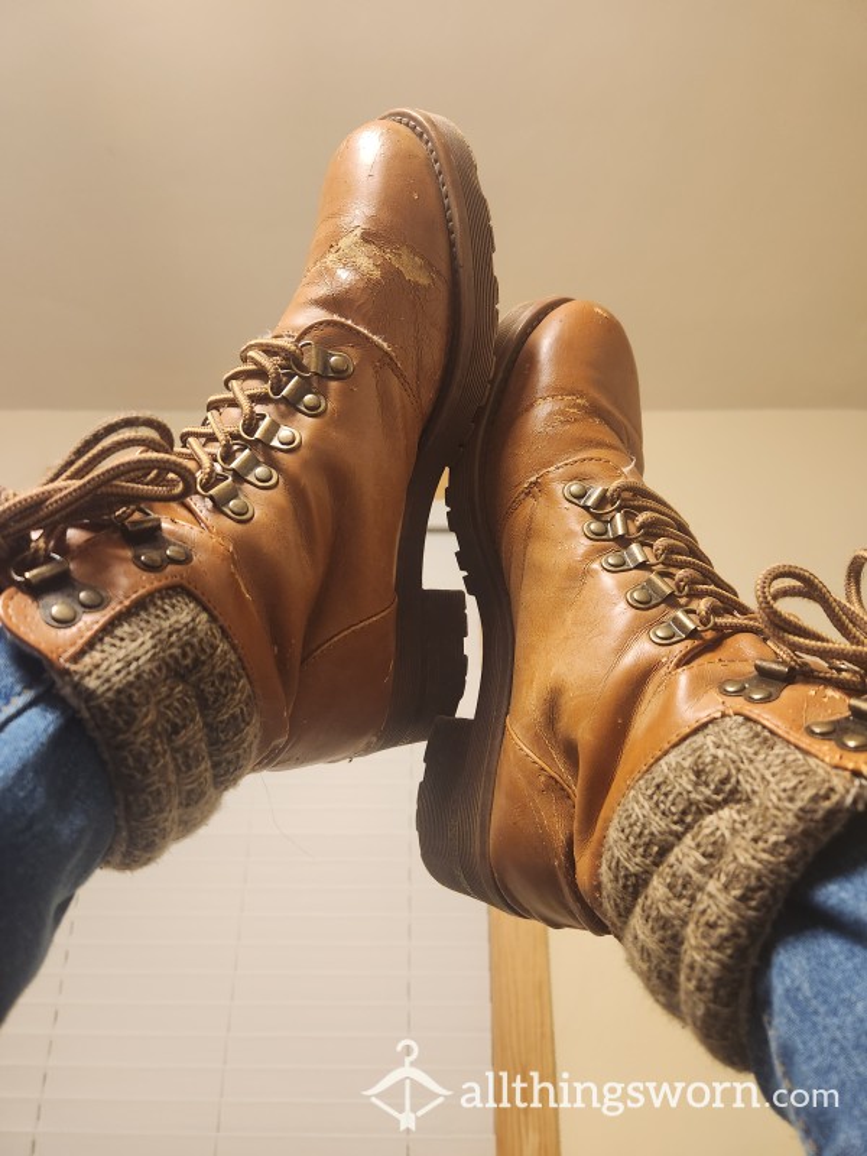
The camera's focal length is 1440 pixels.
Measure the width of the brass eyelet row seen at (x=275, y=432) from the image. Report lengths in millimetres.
19 mm.

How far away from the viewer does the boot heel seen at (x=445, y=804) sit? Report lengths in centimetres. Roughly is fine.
62 cm.

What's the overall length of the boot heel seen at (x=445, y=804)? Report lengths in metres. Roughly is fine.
0.07 m.

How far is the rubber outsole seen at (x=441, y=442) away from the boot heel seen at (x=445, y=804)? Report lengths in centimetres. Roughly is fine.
17 cm.

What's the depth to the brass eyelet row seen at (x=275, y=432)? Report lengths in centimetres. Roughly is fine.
58 cm.

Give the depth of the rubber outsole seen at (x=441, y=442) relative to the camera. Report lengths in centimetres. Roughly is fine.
67 cm.

